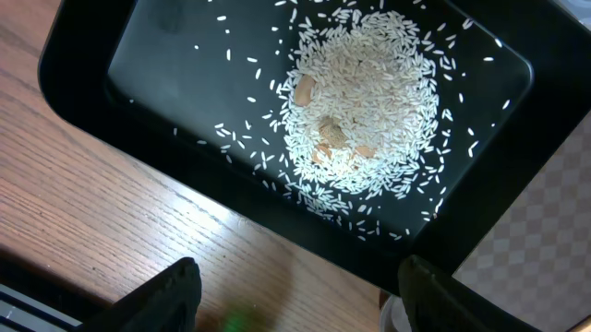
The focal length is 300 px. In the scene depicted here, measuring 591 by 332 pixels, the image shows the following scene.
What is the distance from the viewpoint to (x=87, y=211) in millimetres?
221

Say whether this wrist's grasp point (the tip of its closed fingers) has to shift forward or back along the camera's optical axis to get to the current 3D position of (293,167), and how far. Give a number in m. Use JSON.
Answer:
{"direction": "forward", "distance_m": 0.117}

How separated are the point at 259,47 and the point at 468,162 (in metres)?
0.17

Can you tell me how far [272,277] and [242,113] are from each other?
131 mm

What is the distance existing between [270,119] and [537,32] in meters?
0.17

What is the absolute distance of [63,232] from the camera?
0.738ft

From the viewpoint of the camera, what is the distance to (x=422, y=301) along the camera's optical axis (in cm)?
7.2

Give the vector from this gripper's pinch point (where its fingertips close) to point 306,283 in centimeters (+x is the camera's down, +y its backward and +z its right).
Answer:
(6.1, -14.8, 0.8)

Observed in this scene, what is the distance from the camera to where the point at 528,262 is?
23.9 cm

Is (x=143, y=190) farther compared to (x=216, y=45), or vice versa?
(x=143, y=190)

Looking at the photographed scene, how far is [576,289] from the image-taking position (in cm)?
24.7

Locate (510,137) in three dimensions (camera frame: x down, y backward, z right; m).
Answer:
(-0.020, -0.203, 0.145)

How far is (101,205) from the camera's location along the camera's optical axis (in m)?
0.22

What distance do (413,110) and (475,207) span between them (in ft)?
0.26

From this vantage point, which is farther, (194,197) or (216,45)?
(194,197)

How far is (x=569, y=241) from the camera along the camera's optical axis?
23.5cm

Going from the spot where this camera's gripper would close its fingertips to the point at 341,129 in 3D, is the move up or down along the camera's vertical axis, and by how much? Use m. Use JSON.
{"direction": "up", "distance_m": 0.059}

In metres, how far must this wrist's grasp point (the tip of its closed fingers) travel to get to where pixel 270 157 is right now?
0.12

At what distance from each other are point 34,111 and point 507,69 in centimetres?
32.0

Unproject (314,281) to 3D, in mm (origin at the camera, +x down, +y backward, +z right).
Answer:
(93, -243, 13)

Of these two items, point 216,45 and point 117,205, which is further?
point 117,205

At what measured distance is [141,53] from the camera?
0.19 metres

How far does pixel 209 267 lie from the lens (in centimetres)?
23.7

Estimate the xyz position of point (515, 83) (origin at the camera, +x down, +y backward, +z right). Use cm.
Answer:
(-5.7, -20.2, 14.8)

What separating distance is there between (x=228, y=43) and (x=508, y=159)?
0.649 ft
